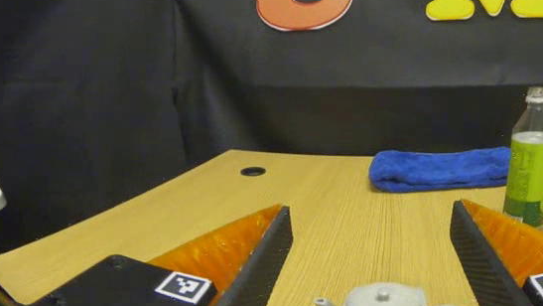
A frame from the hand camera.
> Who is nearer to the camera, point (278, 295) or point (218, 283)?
point (218, 283)
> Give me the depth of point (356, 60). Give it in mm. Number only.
671
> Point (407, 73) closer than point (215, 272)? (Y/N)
N
